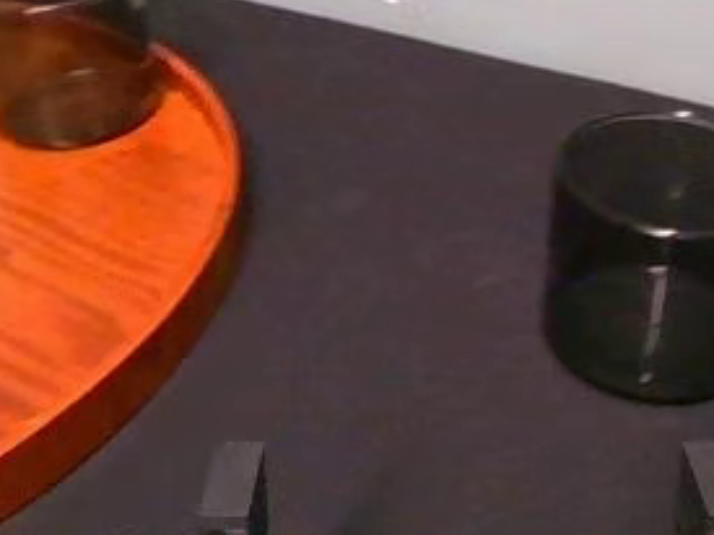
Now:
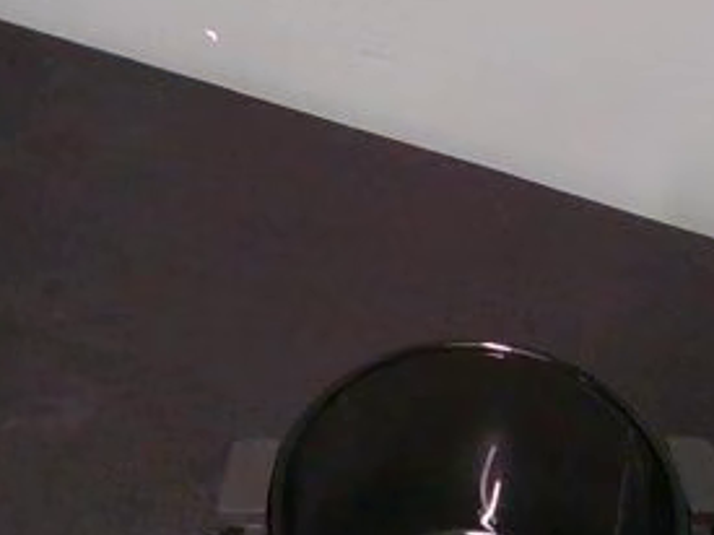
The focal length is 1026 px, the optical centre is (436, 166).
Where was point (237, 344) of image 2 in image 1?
[445, 174]
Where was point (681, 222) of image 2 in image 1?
out of view
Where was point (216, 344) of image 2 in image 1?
[431, 174]
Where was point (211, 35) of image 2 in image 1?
out of view
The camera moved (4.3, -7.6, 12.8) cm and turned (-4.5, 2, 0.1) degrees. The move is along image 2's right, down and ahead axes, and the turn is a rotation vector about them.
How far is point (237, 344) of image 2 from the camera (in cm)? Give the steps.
In image 1: (445, 174)
Lens distortion: small
Corrected for the turn = (445, 174) rotated by (4.5, -2, -0.1) degrees = (409, 93)
Parallax in y = 93 - 344 = -251 px
Pixels from centre = 93 - 166 = -73 px
Depth = (focal length · move down - pixels from centre · move ahead) / parallax = (1026 · (-7.6) - (-73) · 12.8) / (-251) = (-7797.6 - (-934.4)) / (-251) = -6863.2 / (-251) = 27.3 cm
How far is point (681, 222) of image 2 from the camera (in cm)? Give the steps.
In image 1: out of view, so can't triangulate
Depth ≈ 32.3 cm
